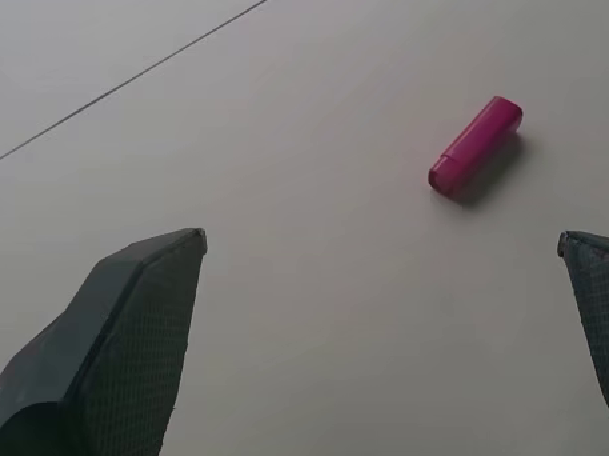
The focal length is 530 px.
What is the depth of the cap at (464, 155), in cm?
15.6
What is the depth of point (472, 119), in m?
0.17
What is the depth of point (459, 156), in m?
0.15
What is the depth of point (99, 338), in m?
0.06
